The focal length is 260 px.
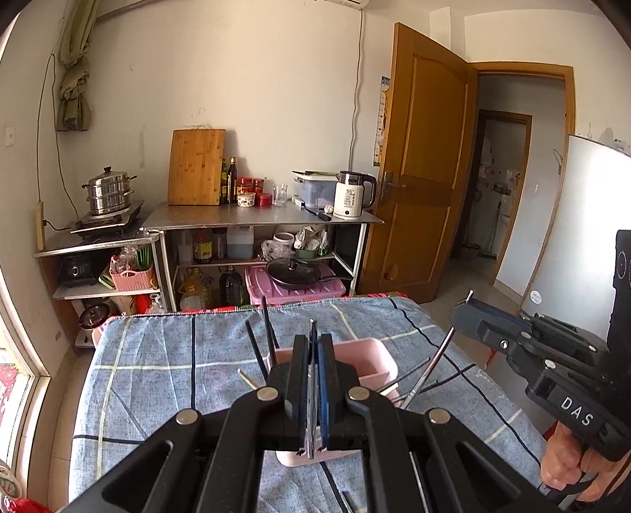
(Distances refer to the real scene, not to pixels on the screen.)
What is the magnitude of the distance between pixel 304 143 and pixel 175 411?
1.539 meters

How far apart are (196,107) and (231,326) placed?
1.314m

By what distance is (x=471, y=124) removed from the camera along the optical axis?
1.454 meters

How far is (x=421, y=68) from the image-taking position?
1.172 meters

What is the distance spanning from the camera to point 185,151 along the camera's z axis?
124.9 centimetres

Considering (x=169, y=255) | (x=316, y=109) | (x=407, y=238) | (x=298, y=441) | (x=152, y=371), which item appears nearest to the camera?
(x=298, y=441)

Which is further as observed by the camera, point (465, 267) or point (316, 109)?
point (465, 267)

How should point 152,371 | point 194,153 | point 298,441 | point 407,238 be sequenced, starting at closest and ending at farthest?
point 298,441 → point 152,371 → point 194,153 → point 407,238

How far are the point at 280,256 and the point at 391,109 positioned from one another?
1077 mm

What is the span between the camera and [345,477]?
0.250 meters

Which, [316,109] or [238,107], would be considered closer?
[238,107]

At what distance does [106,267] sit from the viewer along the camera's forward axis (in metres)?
1.009

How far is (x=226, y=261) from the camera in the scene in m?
1.474

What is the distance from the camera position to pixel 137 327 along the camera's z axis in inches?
17.78

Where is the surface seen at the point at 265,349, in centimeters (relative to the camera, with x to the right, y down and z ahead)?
(-9.4, 17.5, 46.3)

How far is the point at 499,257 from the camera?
2.445 m

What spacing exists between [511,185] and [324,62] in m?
3.332

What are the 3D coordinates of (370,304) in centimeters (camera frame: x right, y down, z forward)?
(14.0, 12.0, 64.8)

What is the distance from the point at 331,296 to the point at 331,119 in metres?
1.105

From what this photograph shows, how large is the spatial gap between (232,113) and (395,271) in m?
1.448

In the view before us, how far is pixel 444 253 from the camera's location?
6.134 feet

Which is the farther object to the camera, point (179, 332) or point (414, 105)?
point (414, 105)

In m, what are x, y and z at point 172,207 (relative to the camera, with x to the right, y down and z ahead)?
(-0.774, -0.279, 1.257)
